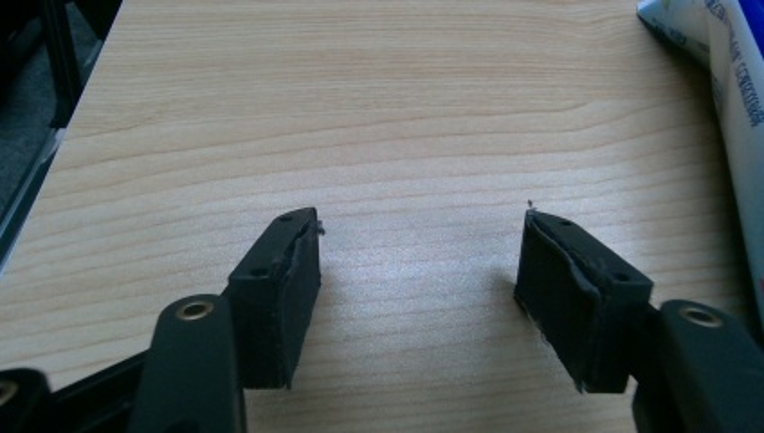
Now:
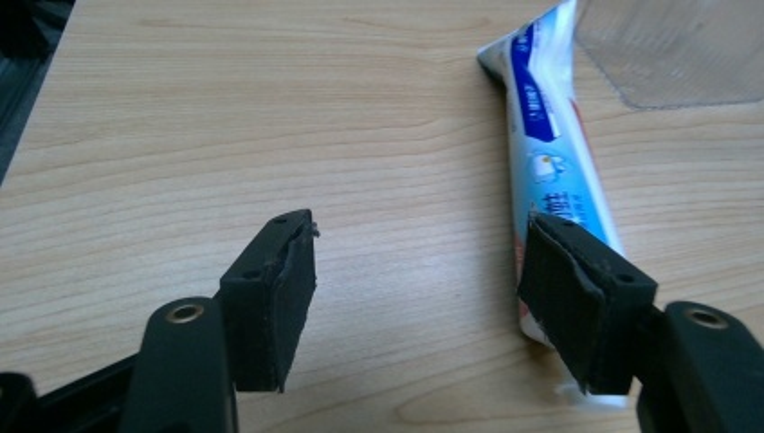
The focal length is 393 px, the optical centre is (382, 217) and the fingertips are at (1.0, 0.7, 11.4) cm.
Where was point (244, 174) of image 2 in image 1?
[332, 174]
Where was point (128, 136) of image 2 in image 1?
[190, 121]
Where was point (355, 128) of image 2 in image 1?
[478, 114]
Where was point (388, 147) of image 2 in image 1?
[525, 140]
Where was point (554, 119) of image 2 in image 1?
out of view
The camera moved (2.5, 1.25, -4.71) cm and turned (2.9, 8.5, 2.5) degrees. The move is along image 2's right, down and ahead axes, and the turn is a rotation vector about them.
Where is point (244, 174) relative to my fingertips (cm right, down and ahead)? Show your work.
Match in image 1: (332, 174)
Lens distortion: small
Corrected for the turn = (332, 174) rotated by (-2.9, -8.5, -2.5) degrees = (270, 197)
Parallax in x = 270 - 244 = 26 px
Pixels from centre = 270 - 382 = -112 px
Depth = (focal length * move right - pixels from centre * move ahead) / parallax = (393 * 2.5 - (-112) * (-4.71)) / 26 = (982.5 - 527.52) / 26 = 454.98 / 26 = 17.5 cm
Right of the camera = (x - centre x) * depth / focal length = (244 - 382) * 17.5 / 393 = -6.1 cm
Down from the camera = (y - centre y) * depth / focal length = (174 - 217) * 17.5 / 393 = -1.9 cm
From the fingertips = (right, down, depth) - fingertips = (-6.1, -1.9, 17.5) - (1.0, 0.7, 11.4) = (-7.1, -2.6, 6.1) cm
Between the fingers? no
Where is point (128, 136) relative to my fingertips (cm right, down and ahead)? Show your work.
Match in image 1: (190, 121)
Lens distortion: small
Corrected for the turn = (190, 121) rotated by (-2.9, -8.5, -2.5) degrees = (110, 145)
Parallax in x = 110 - 128 = -18 px
Pixels from centre = 110 - 382 = -272 px
Depth = (focal length * move right - pixels from centre * move ahead) / parallax = (393 * 2.5 - (-272) * (-4.71)) / (-18) = (982.5 - 1281.12) / (-18) = -298.62 / (-18) = 16.6 cm
Right of the camera = (x - centre x) * depth / focal length = (128 - 382) * 16.6 / 393 = -10.7 cm
Down from the camera = (y - centre y) * depth / focal length = (136 - 217) * 16.6 / 393 = -3.4 cm
From the fingertips = (right, down, depth) - fingertips = (-10.7, -3.4, 16.6) - (1.0, 0.7, 11.4) = (-11.7, -4.1, 5.2) cm
Between the fingers? no
